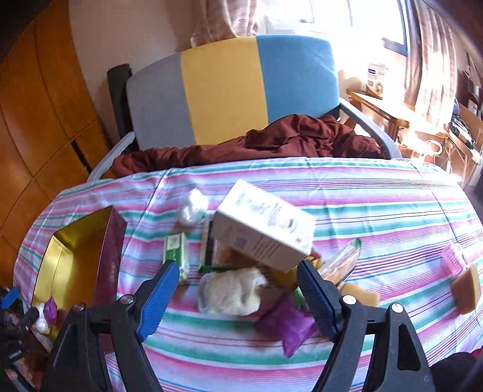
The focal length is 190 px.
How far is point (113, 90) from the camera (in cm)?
79.7
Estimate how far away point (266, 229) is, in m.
0.165
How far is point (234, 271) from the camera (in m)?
0.210
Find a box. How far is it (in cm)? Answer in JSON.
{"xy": [252, 221], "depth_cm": 16.8}
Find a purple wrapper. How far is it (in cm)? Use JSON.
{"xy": [284, 323], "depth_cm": 16.5}
